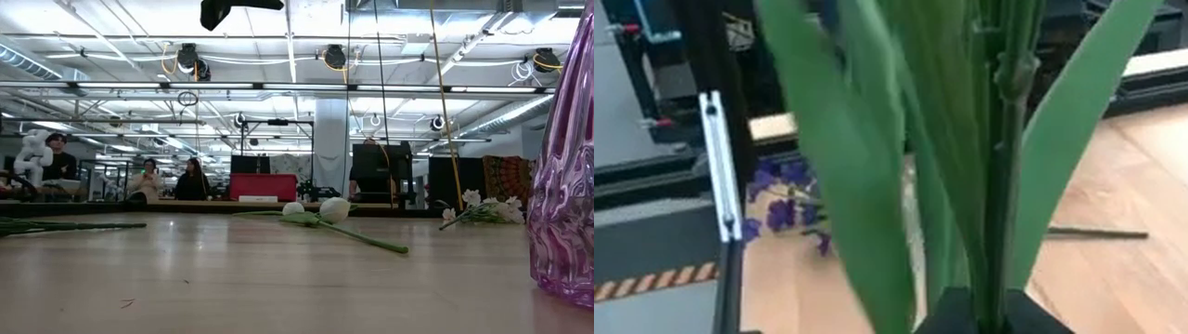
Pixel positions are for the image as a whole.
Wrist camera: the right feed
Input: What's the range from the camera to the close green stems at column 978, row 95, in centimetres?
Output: around 9.0 cm
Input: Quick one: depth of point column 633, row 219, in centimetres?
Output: around 232.3 cm
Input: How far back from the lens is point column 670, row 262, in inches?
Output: around 79.7 in
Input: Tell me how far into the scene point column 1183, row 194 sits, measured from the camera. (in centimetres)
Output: around 53.6 cm
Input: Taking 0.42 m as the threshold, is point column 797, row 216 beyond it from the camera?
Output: yes
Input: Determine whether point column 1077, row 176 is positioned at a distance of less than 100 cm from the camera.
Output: yes
